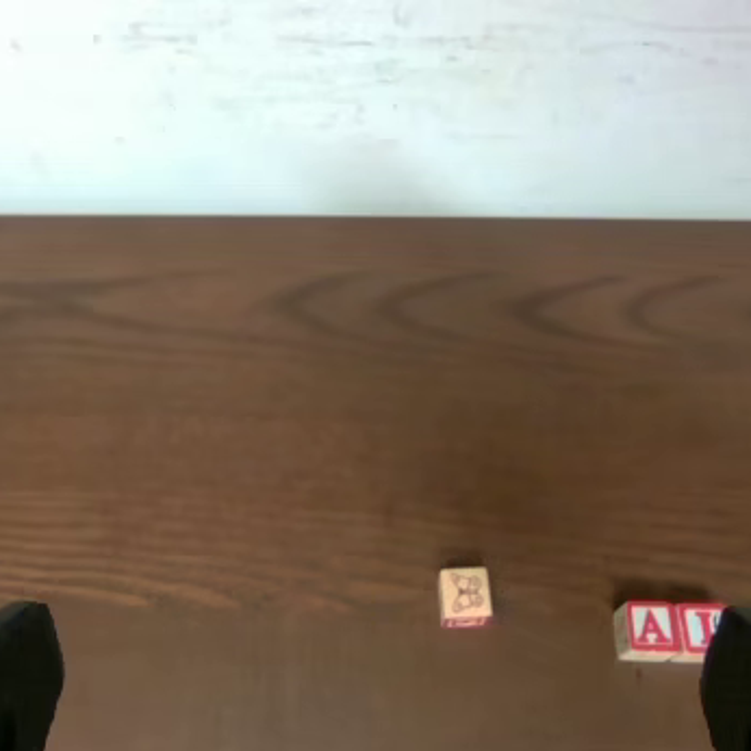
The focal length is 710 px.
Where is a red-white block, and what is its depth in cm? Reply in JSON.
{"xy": [643, 619], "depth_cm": 43.1}
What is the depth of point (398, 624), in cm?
46.2
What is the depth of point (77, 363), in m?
0.567
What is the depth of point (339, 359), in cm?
56.6
